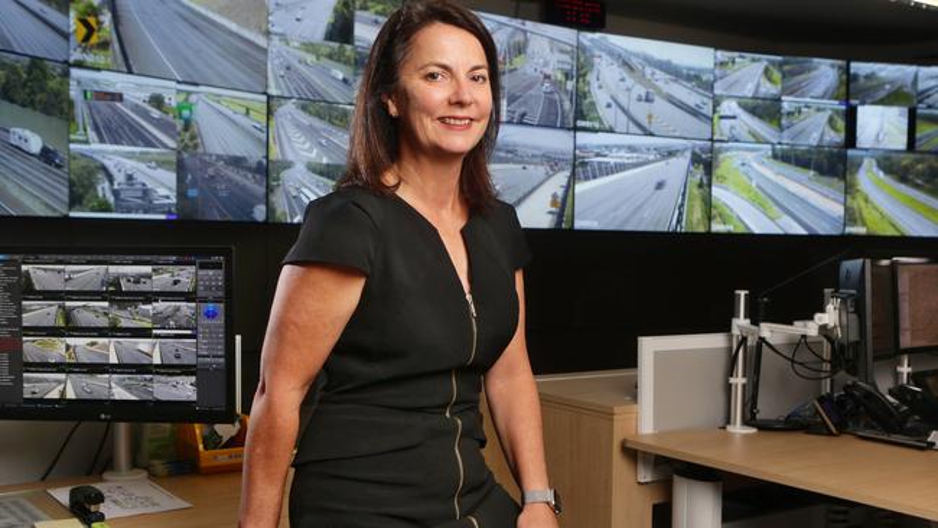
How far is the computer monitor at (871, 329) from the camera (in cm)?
263.5
